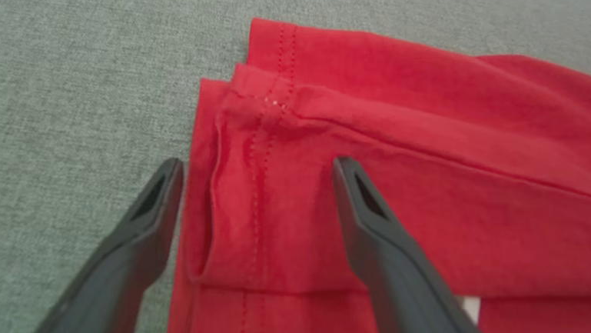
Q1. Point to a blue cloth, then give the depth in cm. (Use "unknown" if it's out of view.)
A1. unknown

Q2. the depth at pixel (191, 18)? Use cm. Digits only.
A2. 15.6

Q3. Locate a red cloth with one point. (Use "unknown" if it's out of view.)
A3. (453, 174)

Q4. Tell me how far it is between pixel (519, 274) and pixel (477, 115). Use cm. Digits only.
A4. 5.7

